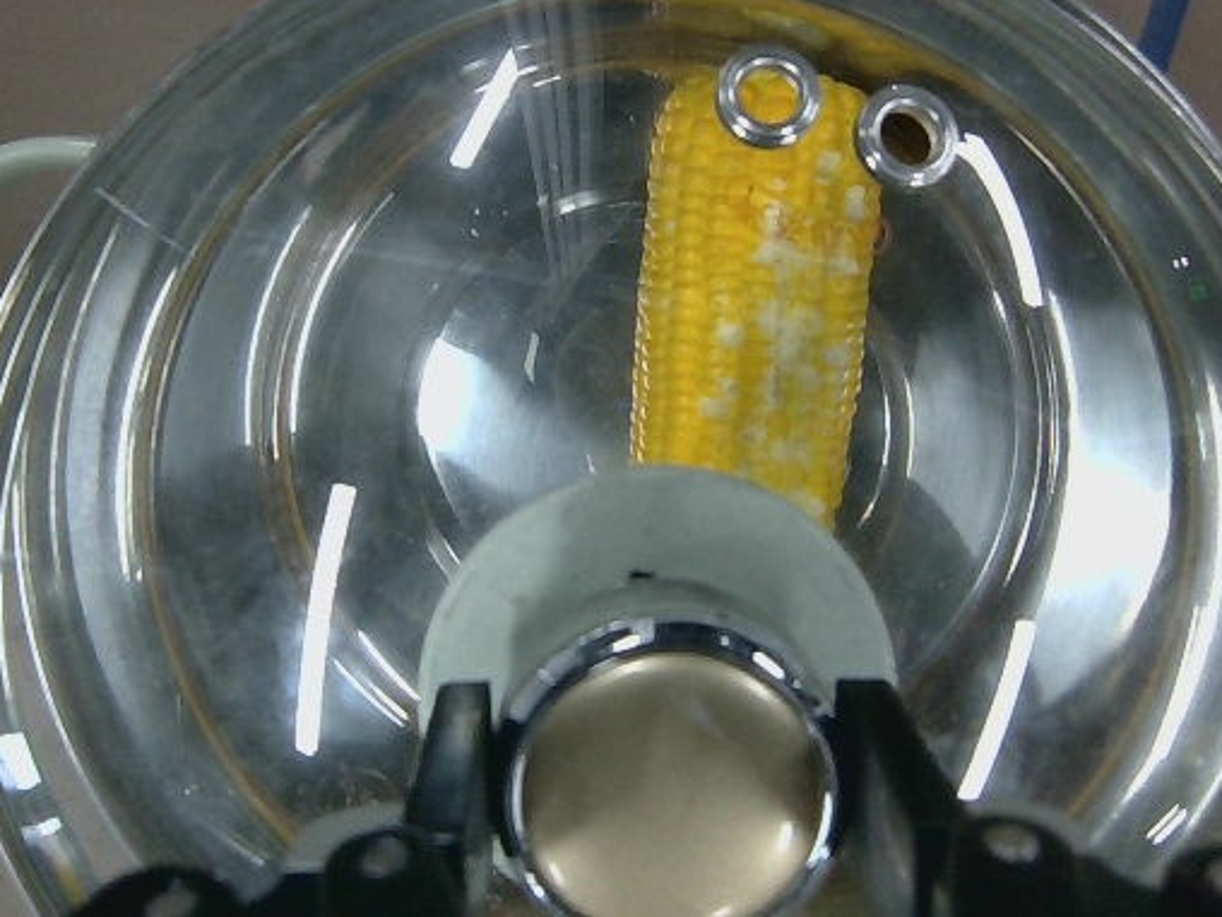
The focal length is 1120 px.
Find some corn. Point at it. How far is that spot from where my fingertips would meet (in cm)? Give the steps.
Where the fingertips would meet: at (662, 742), depth ≈ 16.0 cm
Corn: at (756, 316), depth ≈ 23.2 cm
Ahead = object depth − fingertip depth = 23.2 − 16.0 = 7.2 cm
Right of the fingertips ≈ 2.5 cm
Down from the fingertips ≈ -6.2 cm
Straight-line distance = √(ahead² + right² + down²) = √(7.2² + 2.5² + (-6.2)²) = 9.8 cm
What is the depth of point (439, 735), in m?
0.140
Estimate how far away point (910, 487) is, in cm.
27.9
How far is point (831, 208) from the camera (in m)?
0.230
